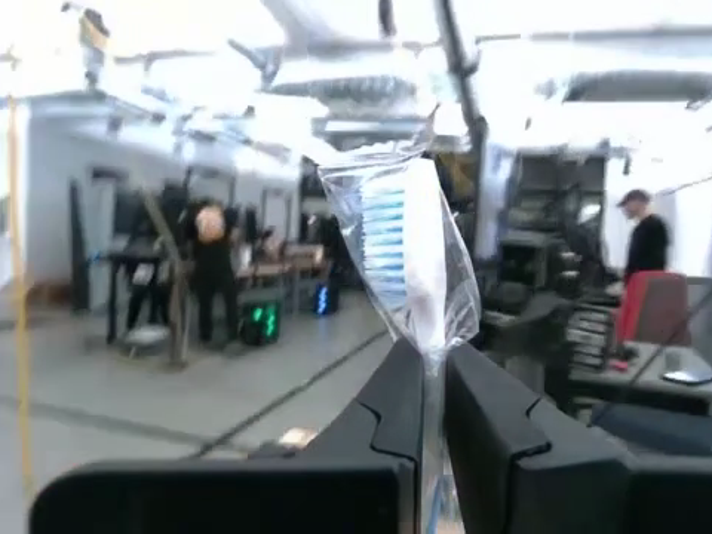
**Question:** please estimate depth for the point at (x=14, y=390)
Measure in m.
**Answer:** 3.3 m

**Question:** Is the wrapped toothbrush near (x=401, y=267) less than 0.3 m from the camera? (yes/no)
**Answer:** yes

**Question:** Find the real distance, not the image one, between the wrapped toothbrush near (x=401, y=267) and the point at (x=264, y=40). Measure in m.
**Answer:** 4.5 m

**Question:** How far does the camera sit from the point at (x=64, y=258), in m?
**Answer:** 5.5 m

